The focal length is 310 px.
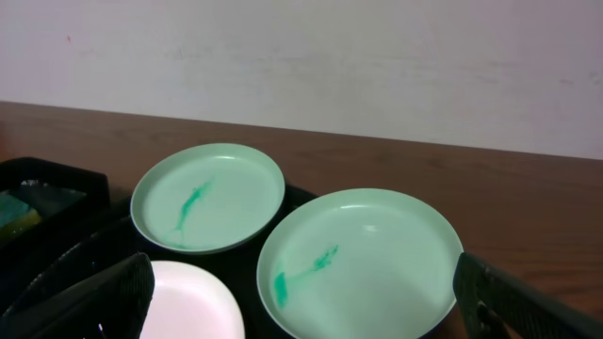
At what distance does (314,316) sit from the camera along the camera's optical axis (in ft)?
0.829

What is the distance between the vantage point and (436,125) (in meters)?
0.549

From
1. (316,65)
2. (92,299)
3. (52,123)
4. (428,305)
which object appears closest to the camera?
(92,299)

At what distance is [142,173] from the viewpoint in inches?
19.32

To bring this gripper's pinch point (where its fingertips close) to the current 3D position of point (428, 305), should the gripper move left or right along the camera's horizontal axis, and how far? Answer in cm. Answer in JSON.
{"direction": "right", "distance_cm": 9.9}

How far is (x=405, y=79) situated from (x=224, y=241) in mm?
402

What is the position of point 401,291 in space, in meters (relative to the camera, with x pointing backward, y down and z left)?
(-0.252, 0.102, -0.085)

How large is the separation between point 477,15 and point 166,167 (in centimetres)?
50.3

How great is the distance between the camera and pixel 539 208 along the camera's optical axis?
0.396 metres

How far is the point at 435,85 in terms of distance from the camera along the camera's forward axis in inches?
20.37

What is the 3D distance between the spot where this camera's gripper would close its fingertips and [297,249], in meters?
0.219

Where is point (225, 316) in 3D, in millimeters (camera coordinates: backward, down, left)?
(-256, 125, 62)

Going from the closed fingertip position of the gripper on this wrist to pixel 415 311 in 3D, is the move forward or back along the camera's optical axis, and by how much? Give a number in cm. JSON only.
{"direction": "forward", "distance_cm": 13.8}

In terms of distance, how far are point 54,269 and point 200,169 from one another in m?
0.190

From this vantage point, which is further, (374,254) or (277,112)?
(277,112)

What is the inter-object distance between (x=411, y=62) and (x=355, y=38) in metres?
0.102

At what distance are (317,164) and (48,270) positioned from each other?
0.364 m

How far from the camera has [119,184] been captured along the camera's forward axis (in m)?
0.467

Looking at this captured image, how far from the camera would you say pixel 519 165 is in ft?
1.613

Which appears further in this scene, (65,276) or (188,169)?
(188,169)

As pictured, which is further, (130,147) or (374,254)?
(130,147)

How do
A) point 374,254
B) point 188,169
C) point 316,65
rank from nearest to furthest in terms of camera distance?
point 374,254, point 188,169, point 316,65

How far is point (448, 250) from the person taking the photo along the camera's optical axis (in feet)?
0.861

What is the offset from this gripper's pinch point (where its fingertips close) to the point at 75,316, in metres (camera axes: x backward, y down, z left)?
(0.030, -0.003, 0.048)

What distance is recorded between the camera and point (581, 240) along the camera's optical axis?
0.347m

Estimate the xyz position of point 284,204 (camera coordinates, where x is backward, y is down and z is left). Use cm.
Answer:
(-38.0, 4.5, 1.8)

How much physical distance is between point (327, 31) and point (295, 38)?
0.058 meters
